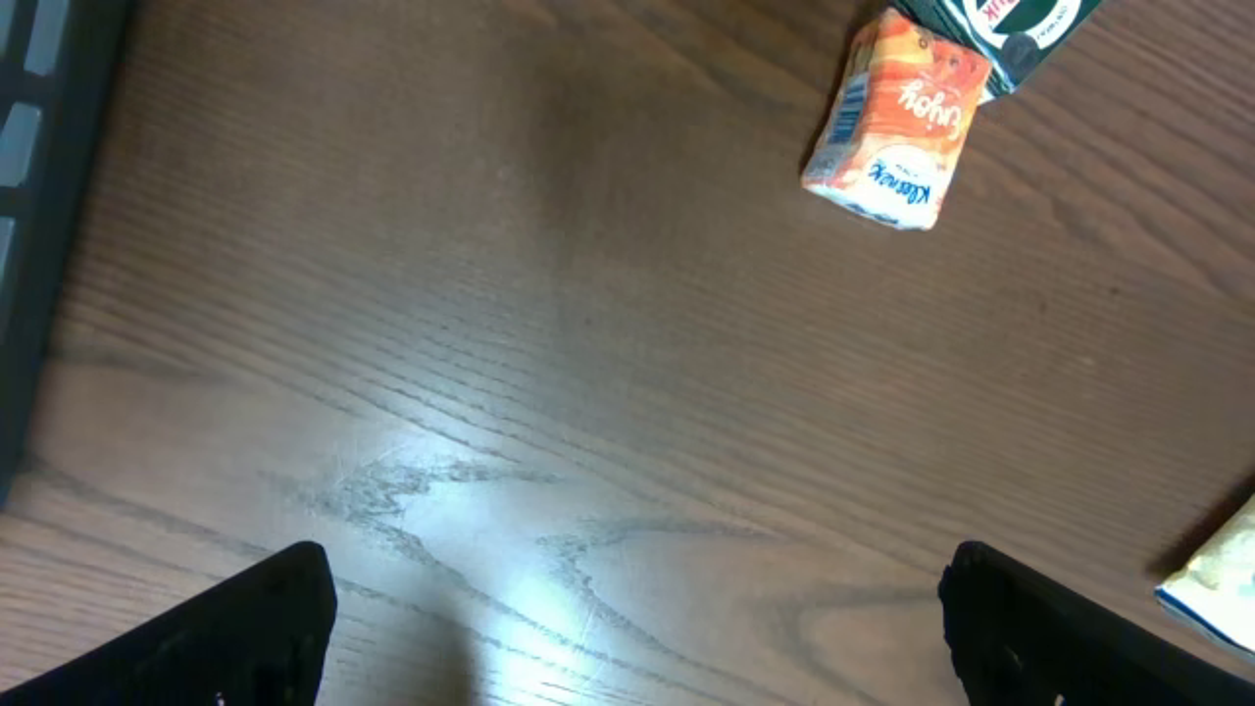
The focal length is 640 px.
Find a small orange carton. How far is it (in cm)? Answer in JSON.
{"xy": [908, 97], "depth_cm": 24.8}
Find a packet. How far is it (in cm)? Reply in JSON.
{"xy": [1012, 30], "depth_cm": 25.4}
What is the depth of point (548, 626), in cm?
29.2
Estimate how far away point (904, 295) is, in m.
0.296
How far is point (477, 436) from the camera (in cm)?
27.5
